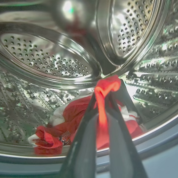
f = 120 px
Operator: What distance separates point (5, 137) from the camera? Report lengths in cm.
Robot: 19.1
Operator: Would point (108, 33) be farther from the viewpoint than point (6, 143)?
Robot: yes
Operator: nearer the camera? point (95, 34) or point (154, 166)
Robot: point (154, 166)
Operator: Under 80cm from the camera, point (108, 9)?
Robot: yes
Operator: What's the camera's distance to point (90, 12)? Report lengths in cm.
Robot: 33.9
Operator: distance from point (6, 143) to point (108, 9)? Report lengths in cm.
Robot: 37.9
